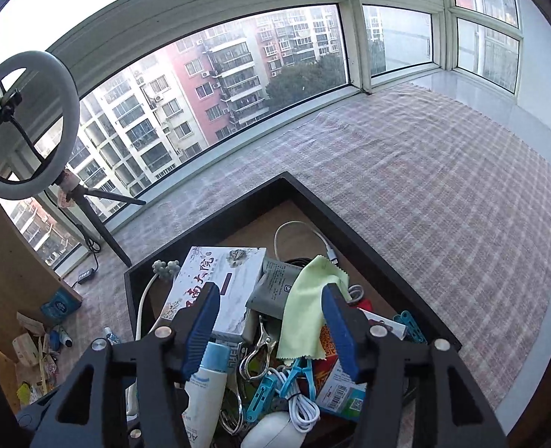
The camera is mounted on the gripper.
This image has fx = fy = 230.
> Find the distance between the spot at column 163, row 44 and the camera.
31.5 cm
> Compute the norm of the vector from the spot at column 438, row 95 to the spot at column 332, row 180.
61.3 cm
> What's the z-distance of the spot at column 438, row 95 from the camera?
55.6 cm
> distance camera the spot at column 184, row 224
42.3 cm
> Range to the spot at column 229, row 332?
22.0 cm
